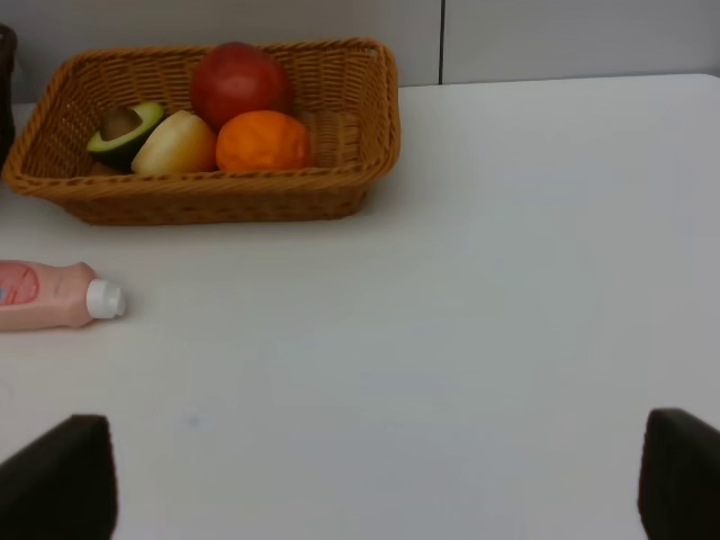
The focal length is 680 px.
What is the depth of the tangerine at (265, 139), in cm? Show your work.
Real size: about 7.0 cm
Opposite edges: (218, 141), (310, 138)
Size in the image = sqrt((310 - 218)^2 + (141 - 138)^2) = 92 px
Depth = focal length * real size / size in the image = 680 * 7.0 / 92 = 51.7 cm
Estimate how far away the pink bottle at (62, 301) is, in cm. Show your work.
Real size: about 4.1 cm
Opposite edges: (62, 267), (62, 325)
Size in the image = 325 - 267 = 58 px
Depth = focal length * real size / size in the image = 680 * 4.1 / 58 = 48.1 cm
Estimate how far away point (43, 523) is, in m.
0.095
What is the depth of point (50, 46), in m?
0.633
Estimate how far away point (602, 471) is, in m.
0.376
